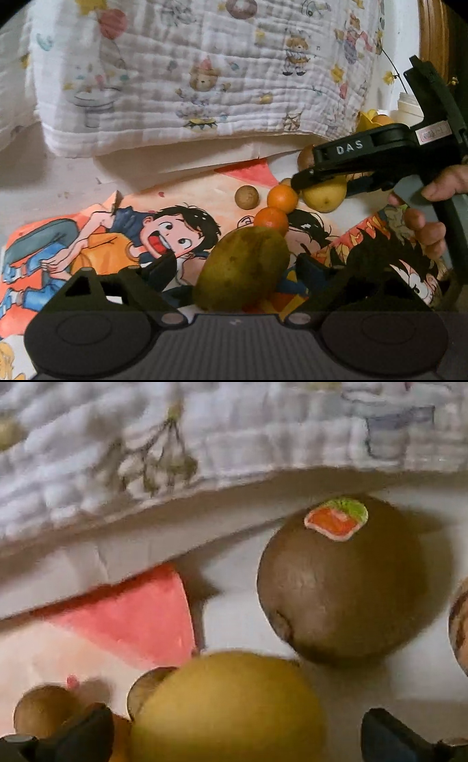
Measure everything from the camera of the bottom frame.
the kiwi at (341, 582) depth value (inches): 6.4
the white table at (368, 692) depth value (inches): 6.8
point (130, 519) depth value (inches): 7.5
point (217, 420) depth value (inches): 6.0
